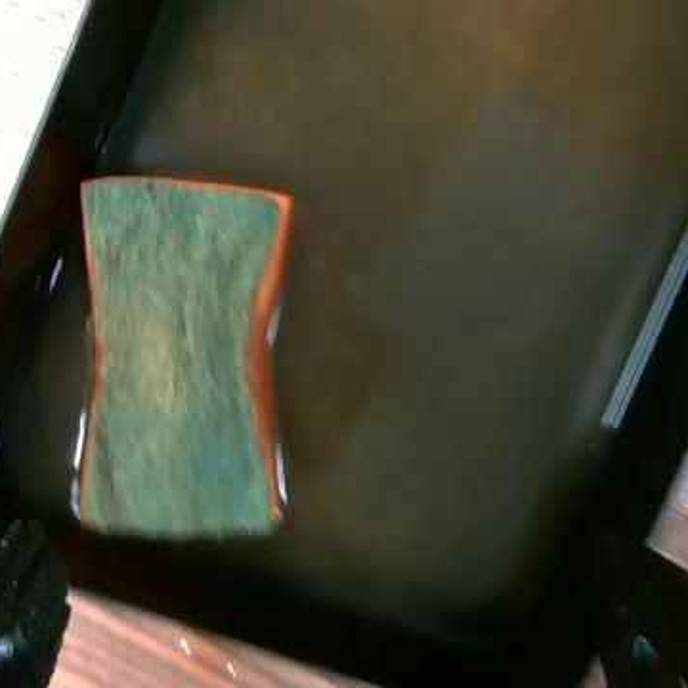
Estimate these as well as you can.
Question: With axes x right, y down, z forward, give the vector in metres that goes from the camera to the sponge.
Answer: (-0.035, -0.026, 0.153)

